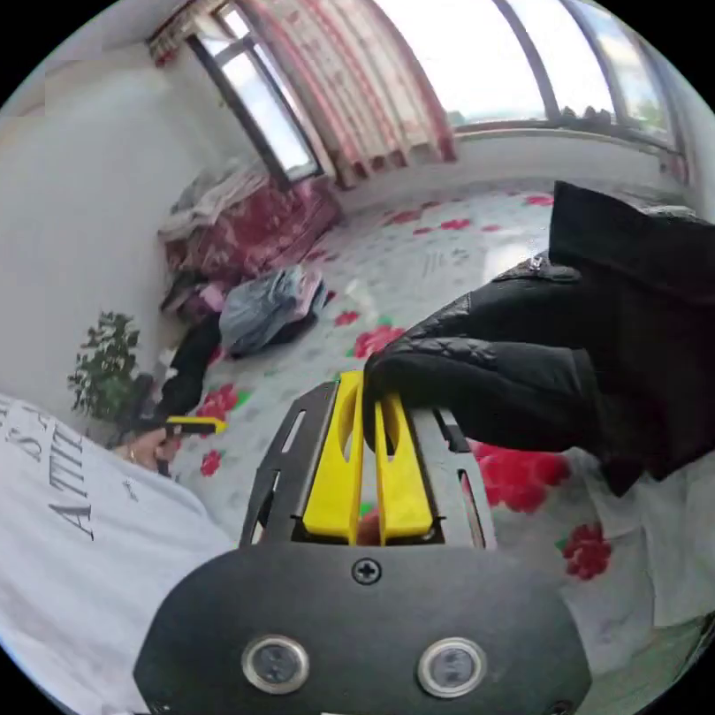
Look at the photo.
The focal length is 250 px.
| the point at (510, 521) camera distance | 33.7 cm |
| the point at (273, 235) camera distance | 165.7 cm |
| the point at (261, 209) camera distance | 156.4 cm |
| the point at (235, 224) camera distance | 141.3 cm |
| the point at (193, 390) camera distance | 102.5 cm |
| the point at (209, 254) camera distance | 134.7 cm |
